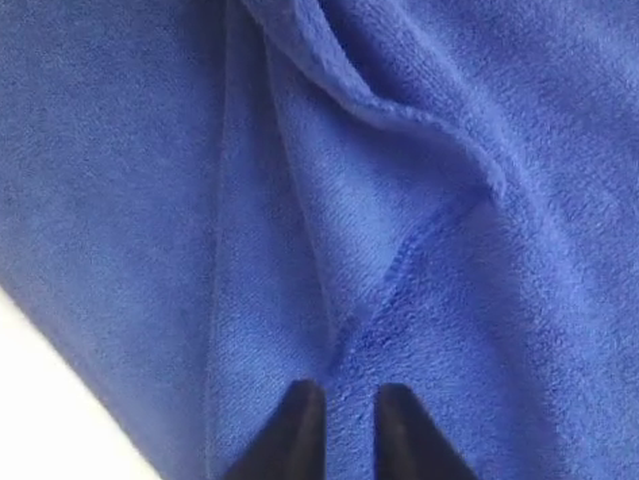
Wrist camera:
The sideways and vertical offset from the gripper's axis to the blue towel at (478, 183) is 0.041 metres to the right and 0.024 metres up.
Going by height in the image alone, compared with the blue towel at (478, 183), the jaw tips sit lower.
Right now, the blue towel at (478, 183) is 0.102 metres from the gripper tips.
